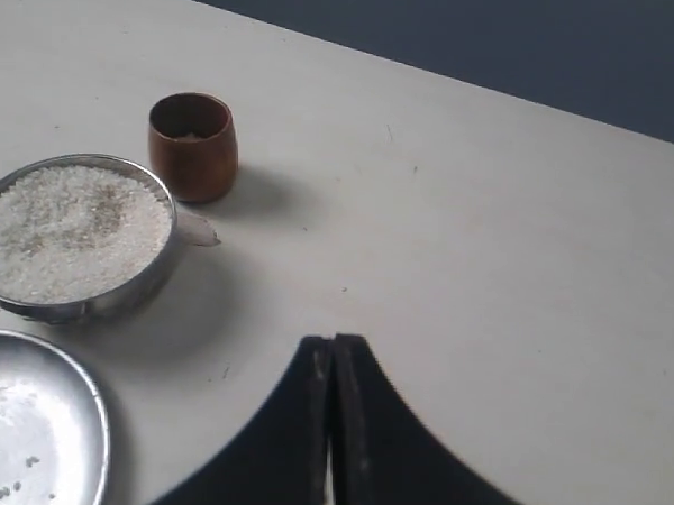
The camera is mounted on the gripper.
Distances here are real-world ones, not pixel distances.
Q: Can you estimate how far pixel (364, 250) is from pixel (393, 315)? No need to be exact. Answer in a sentence.
A: The vector from pixel (393, 315) to pixel (364, 250) has a length of 7cm.
Q: Could you tell me how far apart pixel (404, 67) and pixel (0, 439) really are? No need to be exact. Answer in a sentence.
A: The distance separating pixel (404, 67) and pixel (0, 439) is roughly 55cm.
Q: What is the distance between the camera and pixel (364, 250)? No need to be exact. Answer in a sentence.
A: The camera sees pixel (364, 250) at a depth of 48cm.
Q: From the camera, how far is pixel (635, 185)? No need to be exact. Answer in a sentence.
A: Pixel (635, 185) has a depth from the camera of 58cm.
Q: Is pixel (37, 158) farther from the camera than pixel (107, 458), or is it the other way around? Answer in a sentence.
A: Depth comparison of pixel (37, 158) and pixel (107, 458): the farther is pixel (37, 158).
